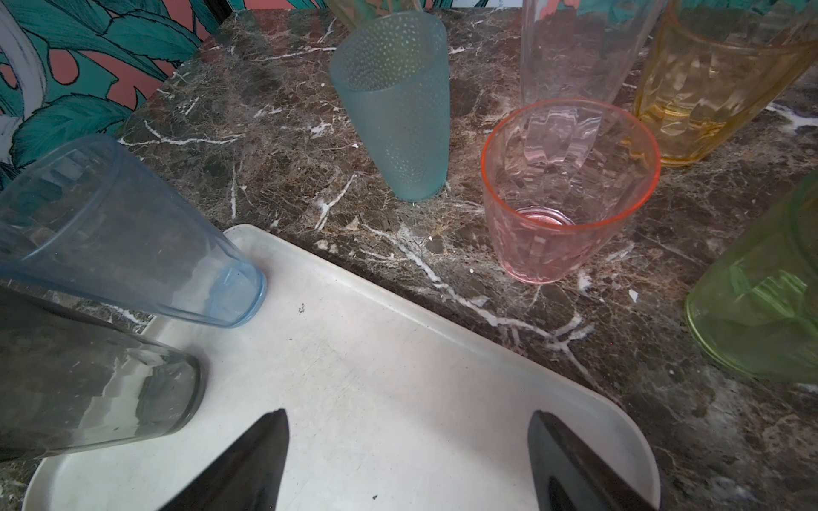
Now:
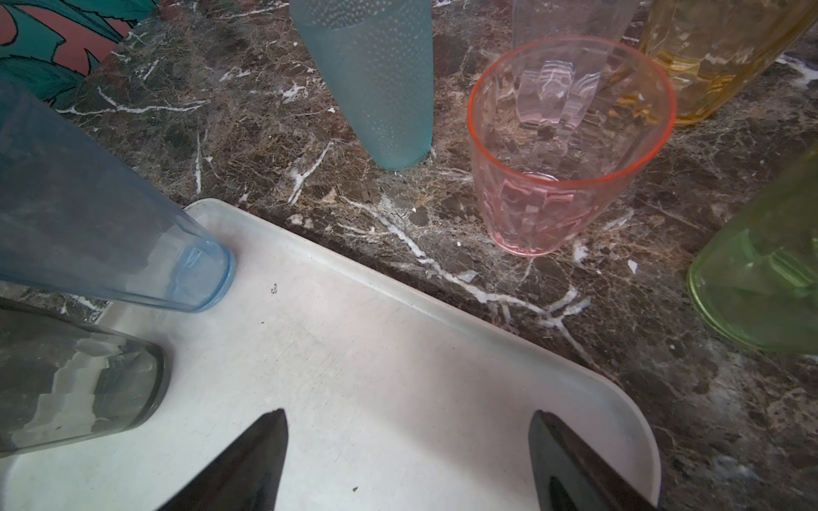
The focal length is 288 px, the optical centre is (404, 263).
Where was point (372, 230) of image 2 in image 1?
[392, 256]
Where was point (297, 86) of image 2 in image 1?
[324, 123]
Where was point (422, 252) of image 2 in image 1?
[437, 277]
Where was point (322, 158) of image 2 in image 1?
[346, 189]
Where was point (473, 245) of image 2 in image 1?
[485, 272]
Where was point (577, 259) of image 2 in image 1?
[581, 288]
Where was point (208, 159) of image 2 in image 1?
[243, 187]
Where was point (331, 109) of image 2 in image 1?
[355, 144]
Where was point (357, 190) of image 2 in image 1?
[378, 219]
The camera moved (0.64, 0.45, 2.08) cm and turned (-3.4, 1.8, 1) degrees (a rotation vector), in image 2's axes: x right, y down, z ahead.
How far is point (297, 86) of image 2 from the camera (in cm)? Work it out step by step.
Same point in image 1: (324, 123)
Lens distortion: small, but non-square pixels can throw off triangulation
Estimated depth ~ 32.5 cm
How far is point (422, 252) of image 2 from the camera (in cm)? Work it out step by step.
Same point in image 1: (437, 277)
Lens distortion: small
With the camera's turn undone = (437, 277) rotated by (3.4, -1.8, -1) degrees = (428, 259)
Disparity in y = 259 - 252 = 7 px, too small to triangulate
Estimated depth ~ 21.7 cm
